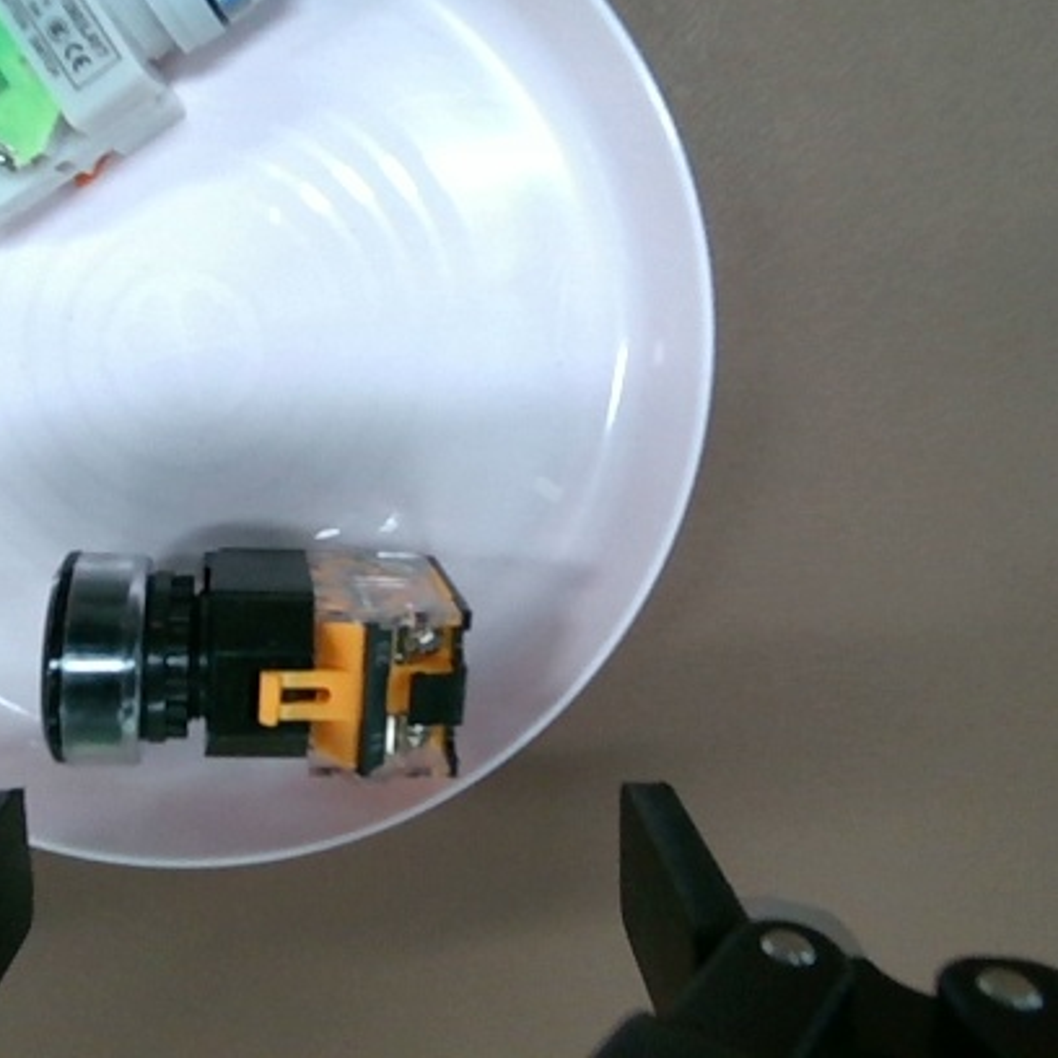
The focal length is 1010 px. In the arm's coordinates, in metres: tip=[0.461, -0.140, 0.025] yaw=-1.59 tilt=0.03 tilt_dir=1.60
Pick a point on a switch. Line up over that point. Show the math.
Switch: pixel (258, 654)
Spot straight below the gripper: (325, 792)
Error right in the picture ~ -0.009 m
Error up in the picture ~ 0.026 m
Picture right, in the arm's axes = (cos(yaw), sin(yaw)) = (cos(-1.59), sin(-1.59)) = (-0.019, -1.000)
Picture up, in the arm's axes = (-sin(yaw), cos(yaw)) = (1.000, -0.019)
Move = error right * picture right + error up * picture up = -0.009 * (-0.019, -1.000) + 0.026 * (1.000, -0.019) = (0.026, 0.009) m
Target = tip + move = (0.461, -0.140) + (0.026, 0.009) = (0.487, -0.131) m
Distance to move = sqrt(0.026**2 + 0.009**2) = 0.028 m
Already lined up (within 0.02 m)? 0.028 >= 0.02, so no
